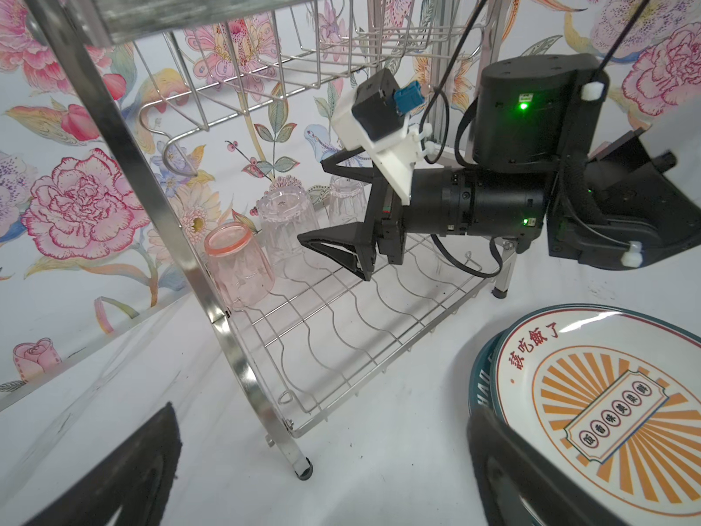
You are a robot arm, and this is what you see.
(1) Would you say the spot at pixel (464,503) lies more than 12 centimeters from where the camera is?
Solution: yes
(2) Which has the larger distance to the camera, the spot at pixel (113,499) or the spot at pixel (282,95)? Reply in plain English.
Solution: Of the spot at pixel (113,499) and the spot at pixel (282,95), the one with the larger depth is the spot at pixel (282,95).
(3) Which lies at a shorter distance from the camera: the spot at pixel (605,160) or the spot at pixel (530,402)? Reply in plain English.
Solution: Looking at the spot at pixel (605,160) and the spot at pixel (530,402), what sits nearer the lens is the spot at pixel (605,160).
(4) How far is the spot at pixel (72,399) from where the picture was taken? Reply in plain English.
Solution: The image puts the spot at pixel (72,399) at a depth of 34.5 centimeters.
(5) Along the viewing direction, how far away is the spot at pixel (277,477)? Reply in plain English.
Solution: From the viewpoint of this photo, the spot at pixel (277,477) is 27.9 centimeters away.
(6) how far is it the spot at pixel (605,160) to the spot at pixel (113,499)
Reply in plain English.
Solution: Straight-line distance, the spot at pixel (605,160) to the spot at pixel (113,499): 32.0 centimeters.
